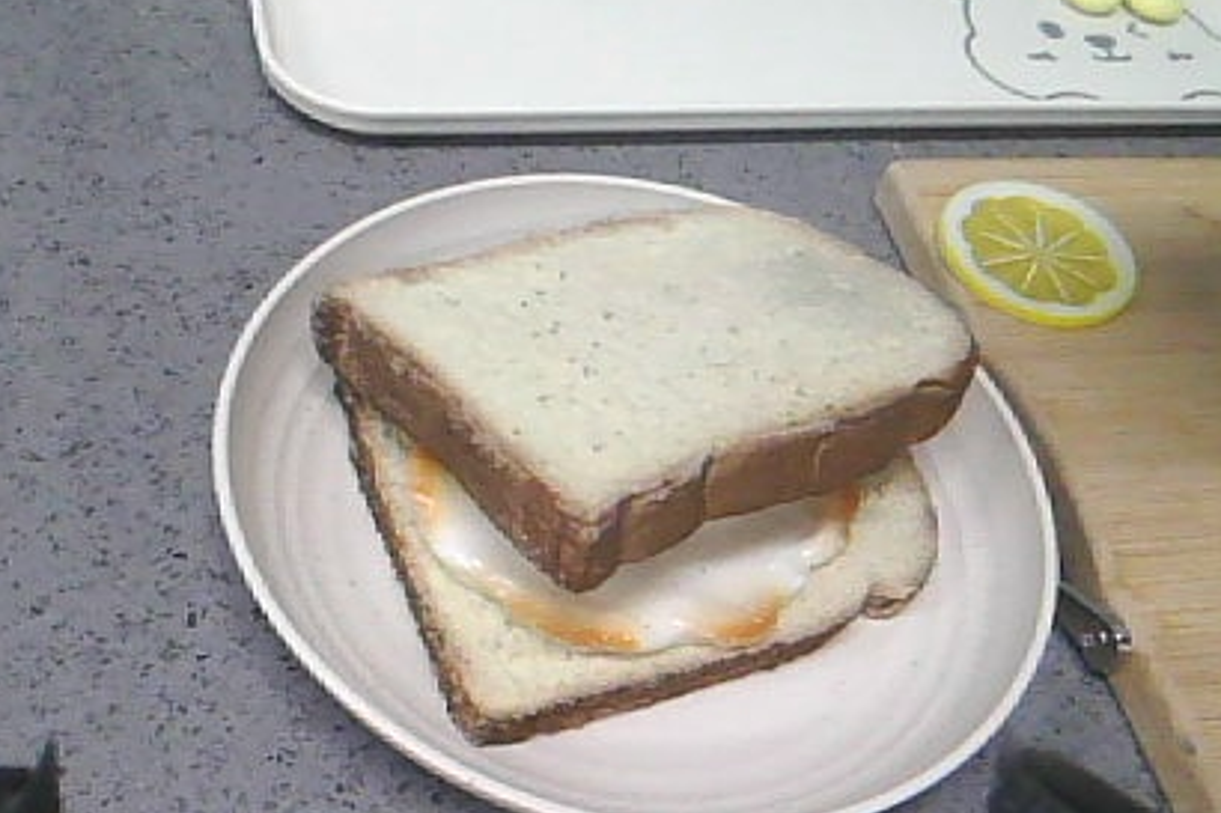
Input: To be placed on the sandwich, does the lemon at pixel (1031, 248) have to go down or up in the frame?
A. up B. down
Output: B. down
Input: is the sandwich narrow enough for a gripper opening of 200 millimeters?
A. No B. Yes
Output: B. Yes
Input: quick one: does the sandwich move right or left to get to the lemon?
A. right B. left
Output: A. right
